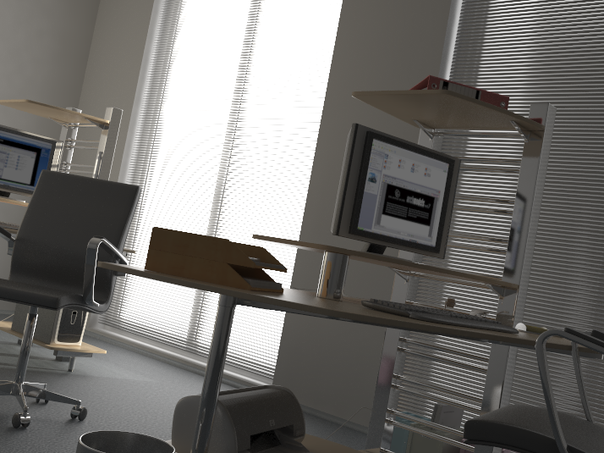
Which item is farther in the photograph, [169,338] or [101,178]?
[169,338]

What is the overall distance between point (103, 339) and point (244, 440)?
398 cm

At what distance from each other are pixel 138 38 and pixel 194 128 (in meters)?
0.99

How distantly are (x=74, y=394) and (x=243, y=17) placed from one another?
121 inches

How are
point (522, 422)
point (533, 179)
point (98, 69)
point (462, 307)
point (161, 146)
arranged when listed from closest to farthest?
point (522, 422)
point (533, 179)
point (462, 307)
point (161, 146)
point (98, 69)

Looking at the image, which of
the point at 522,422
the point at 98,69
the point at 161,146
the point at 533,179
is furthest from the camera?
the point at 98,69

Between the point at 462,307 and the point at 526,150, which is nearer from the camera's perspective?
the point at 526,150

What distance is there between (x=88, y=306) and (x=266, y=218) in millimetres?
2036

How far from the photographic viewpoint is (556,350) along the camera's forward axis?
7.57 feet

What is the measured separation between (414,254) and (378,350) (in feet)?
3.93

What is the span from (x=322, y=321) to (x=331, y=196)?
0.74 metres

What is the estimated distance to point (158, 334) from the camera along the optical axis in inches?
219

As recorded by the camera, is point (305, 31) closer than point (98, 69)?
Yes

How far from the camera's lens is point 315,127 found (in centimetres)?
489

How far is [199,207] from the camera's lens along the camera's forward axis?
5525mm

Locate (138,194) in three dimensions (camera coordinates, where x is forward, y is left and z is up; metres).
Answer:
(3.50, 0.76, 0.15)

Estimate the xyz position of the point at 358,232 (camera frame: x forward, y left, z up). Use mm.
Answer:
(2472, -186, -19)

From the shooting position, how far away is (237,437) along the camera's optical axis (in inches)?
75.0

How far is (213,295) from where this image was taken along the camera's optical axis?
5274 mm

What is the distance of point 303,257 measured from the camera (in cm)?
454

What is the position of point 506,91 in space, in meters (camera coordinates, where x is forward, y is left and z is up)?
(3.89, -1.07, 0.71)

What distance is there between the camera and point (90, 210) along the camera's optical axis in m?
3.46

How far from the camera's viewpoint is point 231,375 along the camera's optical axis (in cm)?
480
